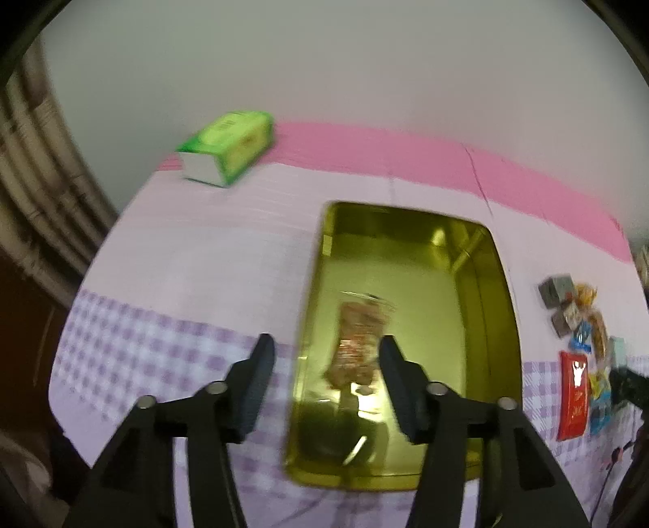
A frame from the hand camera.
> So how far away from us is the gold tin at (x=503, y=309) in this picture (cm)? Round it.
Approximately 19 cm
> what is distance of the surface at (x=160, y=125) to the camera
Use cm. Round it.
Approximately 42 cm
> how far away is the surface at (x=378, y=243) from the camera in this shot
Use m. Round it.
Approximately 0.27 m
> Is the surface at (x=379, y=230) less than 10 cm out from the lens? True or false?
False
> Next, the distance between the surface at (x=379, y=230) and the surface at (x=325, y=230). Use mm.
Approximately 65 mm
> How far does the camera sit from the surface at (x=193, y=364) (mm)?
Approximately 204 mm
